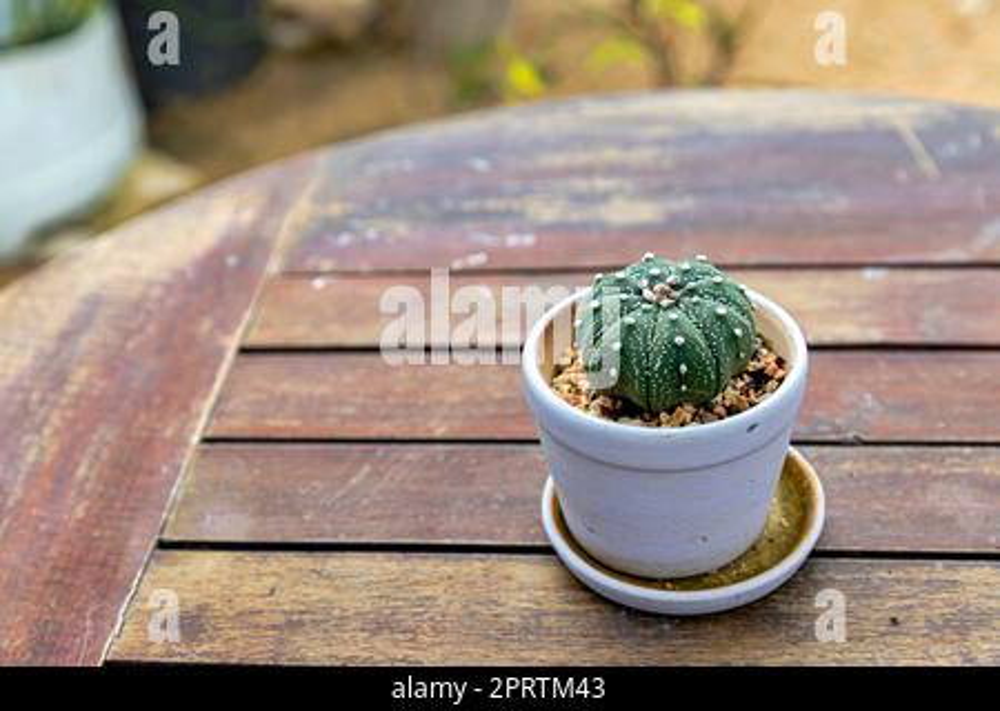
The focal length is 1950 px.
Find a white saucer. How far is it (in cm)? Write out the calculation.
Location: (714, 583)
Endpoints: (578, 578), (818, 534)
Span in pixels = √((818 - 578)² + (578 - 534)²) = 244 px
True span ≈ 8.6 cm
Depth = focal length × true span / span in pixels = 1950 × 8.6 / 244 = 68.7 cm
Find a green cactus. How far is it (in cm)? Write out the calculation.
Location: (665, 332)
Endpoints: (578, 343), (754, 321)
Span in pixels = √((754 - 578)² + (343 - 321)²) = 177 px
True span ≈ 5.9 cm
Depth = focal length × true span / span in pixels = 1950 × 5.9 / 177 = 65.0 cm
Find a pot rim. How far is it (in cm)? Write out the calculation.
Location: (670, 432)
Endpoints: (527, 385), (805, 376)
Span in pixels = √((805 - 527)² + (385 - 376)²) = 278 px
True span ≈ 9.5 cm
Depth = focal length × true span / span in pixels = 1950 × 9.5 / 278 = 66.6 cm
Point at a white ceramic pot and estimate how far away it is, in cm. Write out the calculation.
Location: (665, 465)
Endpoints: (547, 458), (781, 467)
Span in pixels = √((781 - 547)² + (467 - 458)²) = 234 px
True span ≈ 7.9 cm
Depth = focal length × true span / span in pixels = 1950 × 7.9 / 234 = 65.8 cm
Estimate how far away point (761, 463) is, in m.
0.663
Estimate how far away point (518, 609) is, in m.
0.685
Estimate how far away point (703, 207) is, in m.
0.918
